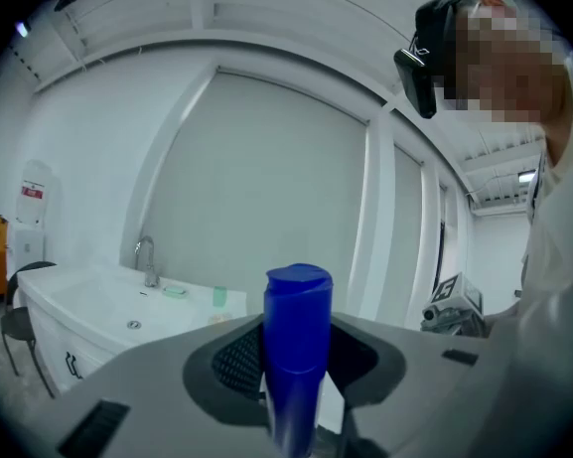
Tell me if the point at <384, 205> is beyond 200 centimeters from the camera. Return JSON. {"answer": false}
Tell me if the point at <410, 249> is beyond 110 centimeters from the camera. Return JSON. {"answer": true}
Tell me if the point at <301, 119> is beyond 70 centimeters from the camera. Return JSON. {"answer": true}
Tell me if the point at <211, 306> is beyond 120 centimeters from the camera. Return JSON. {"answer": false}
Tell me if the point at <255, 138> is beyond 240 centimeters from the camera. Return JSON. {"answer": false}
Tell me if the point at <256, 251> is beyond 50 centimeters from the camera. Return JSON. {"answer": true}
